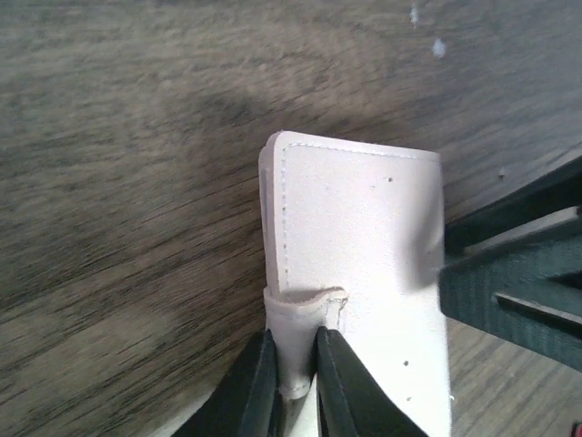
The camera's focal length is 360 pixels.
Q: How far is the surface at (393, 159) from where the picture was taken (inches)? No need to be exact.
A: Roughly 4 in from the viewpoint.
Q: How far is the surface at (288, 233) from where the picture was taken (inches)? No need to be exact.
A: Roughly 3 in from the viewpoint.
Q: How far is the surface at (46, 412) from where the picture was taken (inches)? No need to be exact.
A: Roughly 3 in from the viewpoint.
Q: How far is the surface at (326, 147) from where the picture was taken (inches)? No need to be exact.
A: Roughly 4 in from the viewpoint.
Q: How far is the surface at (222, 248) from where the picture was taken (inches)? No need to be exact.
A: Roughly 4 in from the viewpoint.
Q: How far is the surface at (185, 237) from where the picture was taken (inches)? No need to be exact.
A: Roughly 4 in from the viewpoint.
